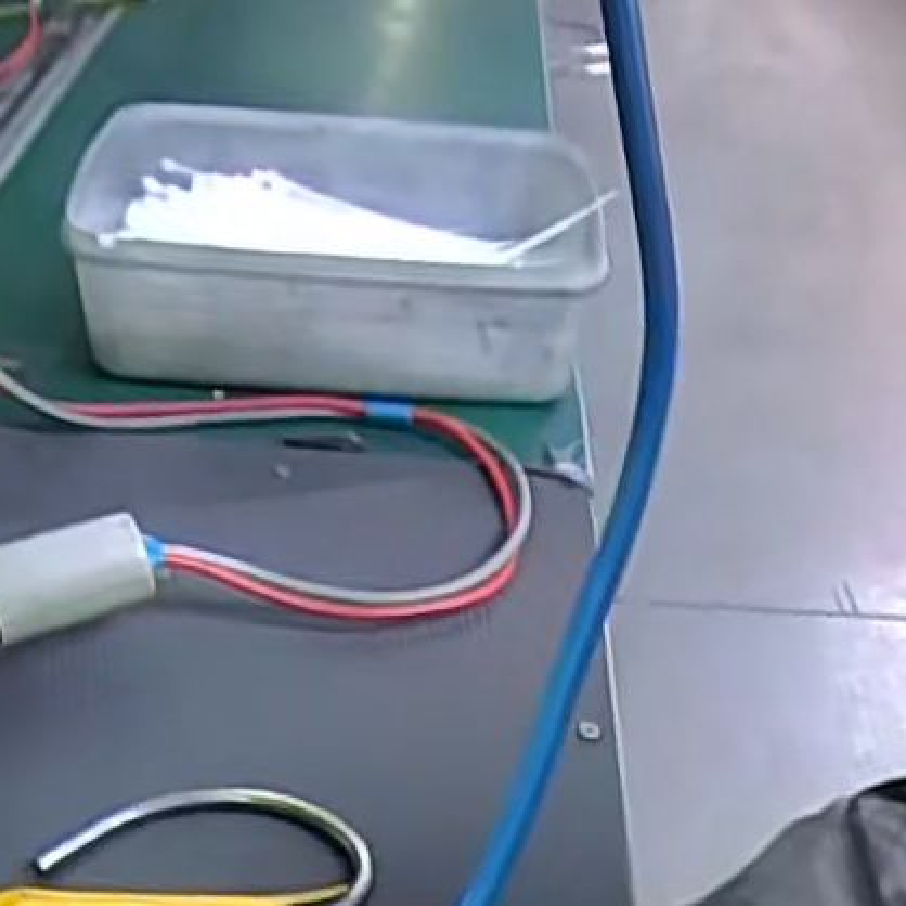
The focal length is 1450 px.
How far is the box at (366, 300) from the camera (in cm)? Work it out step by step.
Endpoints: (62, 234), (607, 273)
True size ≈ 24.6 cm
Size in pixels = √((607 − 62)² + (273 − 234)²) = 546 px
Distance = focal length × true size / size in pixels = 1450 × 24.6 / 546 = 65.3 cm
